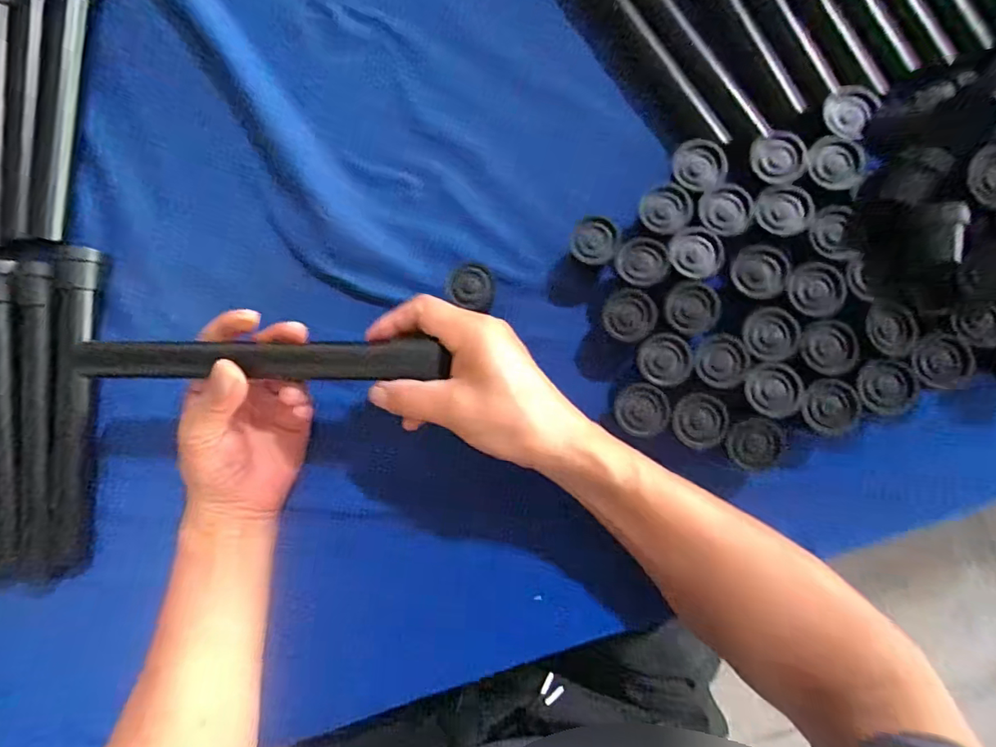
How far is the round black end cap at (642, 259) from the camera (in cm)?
34.4
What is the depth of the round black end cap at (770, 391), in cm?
32.6
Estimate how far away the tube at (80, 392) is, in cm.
39.5
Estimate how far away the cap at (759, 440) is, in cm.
32.9
